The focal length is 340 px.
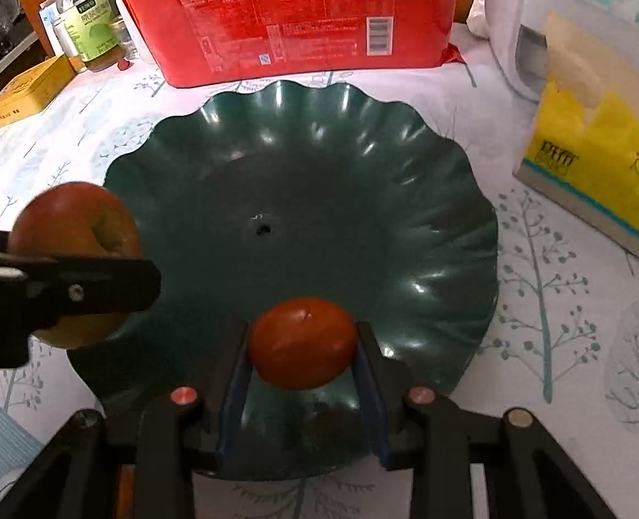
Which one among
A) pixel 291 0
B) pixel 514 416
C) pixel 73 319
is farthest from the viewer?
pixel 291 0

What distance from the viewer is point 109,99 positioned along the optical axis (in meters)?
0.306

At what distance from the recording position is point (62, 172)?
249 mm

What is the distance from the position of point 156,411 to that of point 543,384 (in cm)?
16.7

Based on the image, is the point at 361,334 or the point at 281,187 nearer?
the point at 361,334

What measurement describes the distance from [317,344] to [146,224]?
0.150m

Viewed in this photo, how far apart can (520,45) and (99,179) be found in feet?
1.206

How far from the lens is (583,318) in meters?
0.146

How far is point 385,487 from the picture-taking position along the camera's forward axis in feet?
0.401

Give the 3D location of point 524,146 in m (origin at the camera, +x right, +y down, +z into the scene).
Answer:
(0.137, -0.072, 0.184)

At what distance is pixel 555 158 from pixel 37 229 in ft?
0.845

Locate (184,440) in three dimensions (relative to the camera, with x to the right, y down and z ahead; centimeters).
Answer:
(-3.0, 4.2, 6.5)

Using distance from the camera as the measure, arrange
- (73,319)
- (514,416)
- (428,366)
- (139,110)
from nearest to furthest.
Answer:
(514,416) → (73,319) → (428,366) → (139,110)

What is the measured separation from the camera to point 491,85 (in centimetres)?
24.9

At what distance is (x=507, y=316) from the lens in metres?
0.154

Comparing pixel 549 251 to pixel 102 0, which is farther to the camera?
pixel 102 0

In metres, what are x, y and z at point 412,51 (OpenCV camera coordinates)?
(0.085, -0.181, 0.247)

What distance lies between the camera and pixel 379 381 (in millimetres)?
86

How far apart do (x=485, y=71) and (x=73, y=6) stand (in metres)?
0.513

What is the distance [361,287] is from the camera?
0.542 ft

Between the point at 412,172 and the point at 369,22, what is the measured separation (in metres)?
0.143

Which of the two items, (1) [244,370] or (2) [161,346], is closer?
(1) [244,370]

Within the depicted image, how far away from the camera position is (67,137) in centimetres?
27.9
